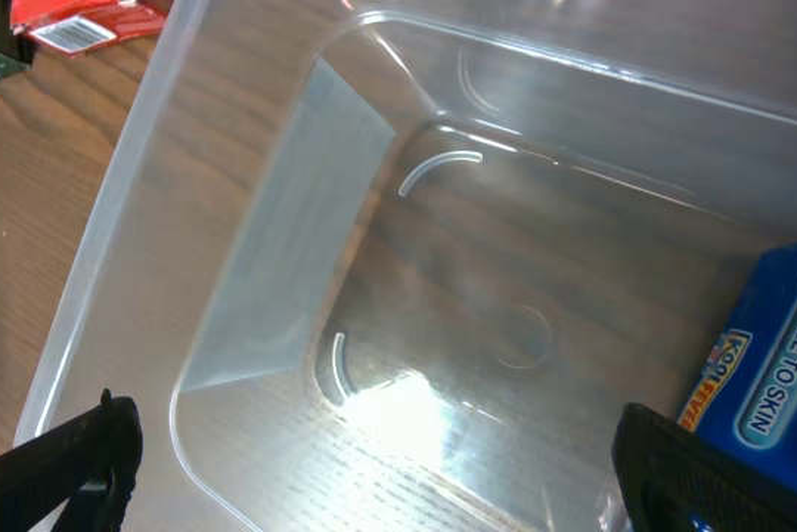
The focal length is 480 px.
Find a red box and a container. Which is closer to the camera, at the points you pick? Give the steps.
Red box: pixel (77, 27), depth ≈ 19.5 cm
Container: pixel (447, 201), depth ≈ 16.4 cm
Compare the depths: 16.4 < 19.5
Closer to the camera: container
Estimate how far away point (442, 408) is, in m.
0.16
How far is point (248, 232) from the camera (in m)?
0.19
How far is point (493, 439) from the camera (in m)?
0.16
